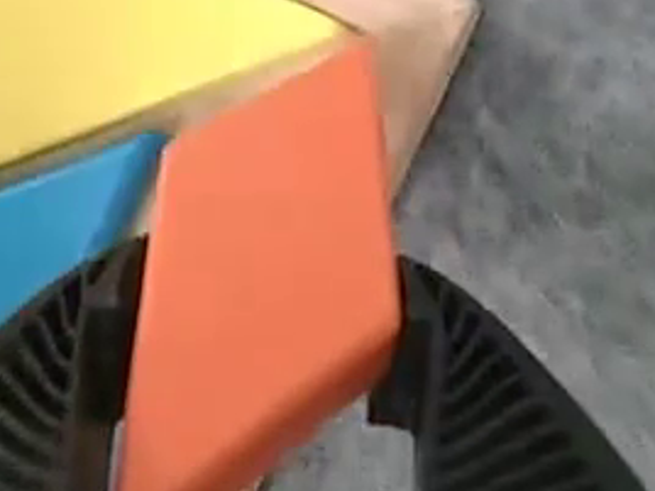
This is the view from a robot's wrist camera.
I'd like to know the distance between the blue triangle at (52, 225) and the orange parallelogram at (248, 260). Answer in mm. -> Best guess: 58 mm.
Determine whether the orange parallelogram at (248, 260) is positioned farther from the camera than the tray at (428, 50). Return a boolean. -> false
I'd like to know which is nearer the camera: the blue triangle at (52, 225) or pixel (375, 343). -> Pixel (375, 343) is closer.
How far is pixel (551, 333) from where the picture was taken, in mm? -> Approximately 157 mm.
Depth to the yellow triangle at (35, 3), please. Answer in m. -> Roughly 0.163 m from the viewpoint.
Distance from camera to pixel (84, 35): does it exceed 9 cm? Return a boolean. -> true
